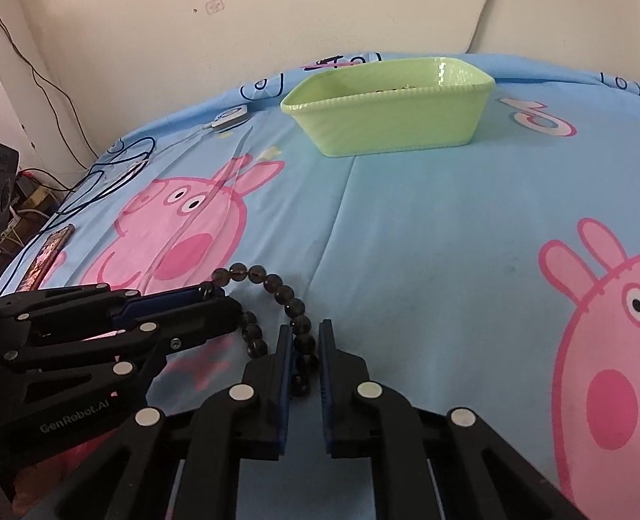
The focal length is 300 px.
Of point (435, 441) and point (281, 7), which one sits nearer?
point (435, 441)

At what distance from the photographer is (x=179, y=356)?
13.9 centimetres

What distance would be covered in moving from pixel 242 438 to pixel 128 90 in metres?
0.724

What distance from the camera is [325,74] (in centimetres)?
31.5

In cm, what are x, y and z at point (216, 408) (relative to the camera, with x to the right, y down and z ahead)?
(-2.7, 3.9, 7.0)

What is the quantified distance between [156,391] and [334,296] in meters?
0.103

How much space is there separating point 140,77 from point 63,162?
14.34 inches

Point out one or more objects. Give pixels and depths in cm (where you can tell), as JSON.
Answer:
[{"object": "phone", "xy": [47, 257], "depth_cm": 29.0}, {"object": "bracelet", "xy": [275, 286]}]

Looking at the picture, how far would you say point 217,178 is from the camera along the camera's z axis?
28.0 cm

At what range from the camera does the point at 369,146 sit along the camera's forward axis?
0.743 ft

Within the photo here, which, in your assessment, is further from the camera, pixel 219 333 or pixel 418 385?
pixel 219 333

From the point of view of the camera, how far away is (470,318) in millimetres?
115

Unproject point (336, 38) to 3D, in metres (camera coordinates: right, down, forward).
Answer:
(0.030, -0.337, 0.371)

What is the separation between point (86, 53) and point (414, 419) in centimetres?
84.9

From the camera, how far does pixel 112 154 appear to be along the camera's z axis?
580mm

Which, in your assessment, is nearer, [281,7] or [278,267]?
[278,267]

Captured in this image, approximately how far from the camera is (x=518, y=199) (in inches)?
6.08

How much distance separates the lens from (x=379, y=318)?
0.419ft
